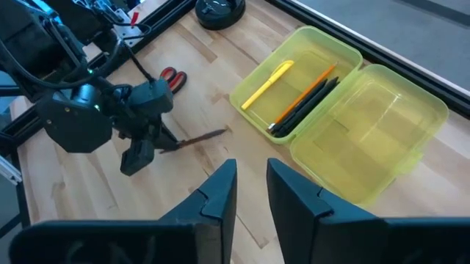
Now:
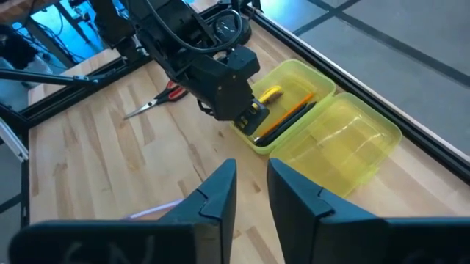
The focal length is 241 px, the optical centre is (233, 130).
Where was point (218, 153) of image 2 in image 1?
[229, 151]
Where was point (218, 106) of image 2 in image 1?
moved
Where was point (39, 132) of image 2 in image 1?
[28, 150]
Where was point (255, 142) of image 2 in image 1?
[271, 131]
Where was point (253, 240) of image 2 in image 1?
hidden
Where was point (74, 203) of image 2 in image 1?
hidden
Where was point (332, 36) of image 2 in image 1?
out of view
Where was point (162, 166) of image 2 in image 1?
[168, 173]
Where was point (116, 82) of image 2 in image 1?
hidden
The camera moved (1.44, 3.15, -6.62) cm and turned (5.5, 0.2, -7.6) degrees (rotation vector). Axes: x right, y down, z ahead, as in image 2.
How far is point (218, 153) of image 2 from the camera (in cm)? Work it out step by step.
Match in image 1: (229, 151)
Lens distortion: small
Without the rotation = (229, 151) rotated by (-5.5, -0.2, 7.6) degrees = (224, 174)
Disparity in y = 174 − 153 = 21 px
Pixels from centre = 174 − 130 = 44 px
Depth = (focal length × move down − pixels from centre × move ahead) / disparity = (241 × 3.15 − 44 × (-6.62)) / 21 = (759.15 − (-291.28)) / 21 = 1050.43 / 21 = 50.0 cm
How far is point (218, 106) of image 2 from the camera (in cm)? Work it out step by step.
Match in image 1: it moved, so can't triangulate
Depth by eye ≈ 29.8 cm
